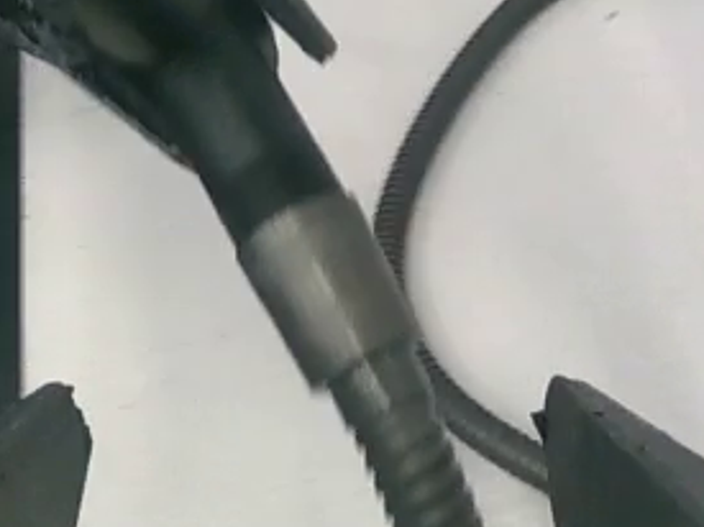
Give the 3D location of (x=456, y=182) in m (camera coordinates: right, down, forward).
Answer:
(0.041, -0.032, 0.400)

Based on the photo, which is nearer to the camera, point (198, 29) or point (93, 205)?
point (198, 29)

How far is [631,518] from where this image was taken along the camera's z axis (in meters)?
0.109

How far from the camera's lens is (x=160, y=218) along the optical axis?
16.65 inches

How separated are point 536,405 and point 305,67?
0.660 ft

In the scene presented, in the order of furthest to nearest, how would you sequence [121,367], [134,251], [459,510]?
1. [134,251]
2. [121,367]
3. [459,510]

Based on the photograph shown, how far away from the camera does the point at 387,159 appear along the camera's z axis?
41.4cm

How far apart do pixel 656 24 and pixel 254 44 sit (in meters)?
0.306

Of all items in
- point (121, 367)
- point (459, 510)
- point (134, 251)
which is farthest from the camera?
point (134, 251)

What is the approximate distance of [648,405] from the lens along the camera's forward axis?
0.326 meters

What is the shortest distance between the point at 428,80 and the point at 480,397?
15.7 cm

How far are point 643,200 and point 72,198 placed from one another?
24.2 centimetres

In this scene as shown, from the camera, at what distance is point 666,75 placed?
1.340 feet

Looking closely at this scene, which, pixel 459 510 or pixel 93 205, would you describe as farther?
pixel 93 205

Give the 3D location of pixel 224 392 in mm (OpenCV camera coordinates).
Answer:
(-47, 48, 365)

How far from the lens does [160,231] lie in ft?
1.372

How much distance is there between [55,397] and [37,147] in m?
0.357

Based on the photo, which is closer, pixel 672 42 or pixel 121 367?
pixel 121 367

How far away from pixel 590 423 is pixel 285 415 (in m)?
0.237

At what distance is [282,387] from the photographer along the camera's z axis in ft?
1.184

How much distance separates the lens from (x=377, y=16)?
0.468 metres

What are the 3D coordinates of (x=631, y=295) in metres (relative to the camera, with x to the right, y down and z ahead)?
(0.097, 0.011, 0.352)

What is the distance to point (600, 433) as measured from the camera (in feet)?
0.399
